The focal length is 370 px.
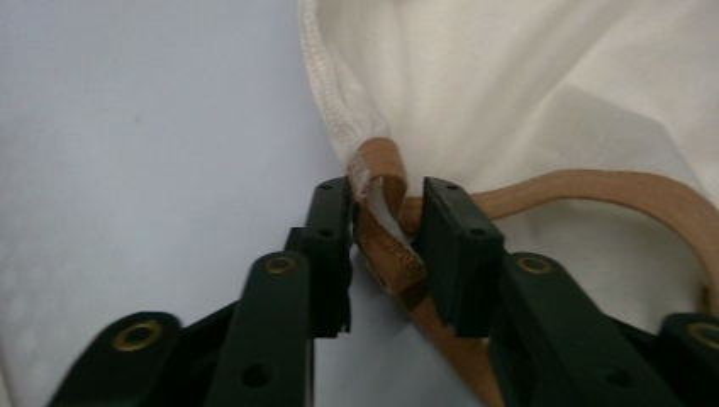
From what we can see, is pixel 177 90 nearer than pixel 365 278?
No

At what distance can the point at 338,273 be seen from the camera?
0.08 m

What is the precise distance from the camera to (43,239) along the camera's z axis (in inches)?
5.54

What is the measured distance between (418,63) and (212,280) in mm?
107

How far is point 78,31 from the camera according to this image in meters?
0.18

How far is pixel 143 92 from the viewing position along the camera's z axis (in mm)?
158

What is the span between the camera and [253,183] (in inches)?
5.18

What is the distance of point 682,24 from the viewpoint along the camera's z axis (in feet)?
0.39

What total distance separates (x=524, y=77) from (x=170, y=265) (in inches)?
5.53

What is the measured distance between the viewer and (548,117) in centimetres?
12.2

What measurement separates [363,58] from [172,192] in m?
0.09

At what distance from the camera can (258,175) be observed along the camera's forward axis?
5.20 inches

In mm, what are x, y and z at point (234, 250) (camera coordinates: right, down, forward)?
(-42, 16, 124)

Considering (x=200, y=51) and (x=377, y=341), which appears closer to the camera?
(x=377, y=341)

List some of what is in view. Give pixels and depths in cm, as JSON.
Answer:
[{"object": "cream cloth", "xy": [509, 83], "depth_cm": 13.0}]

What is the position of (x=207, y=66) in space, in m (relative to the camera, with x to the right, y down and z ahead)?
(-0.065, -0.058, 0.156)

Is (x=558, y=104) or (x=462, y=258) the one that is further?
(x=558, y=104)

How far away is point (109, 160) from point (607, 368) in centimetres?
17.3
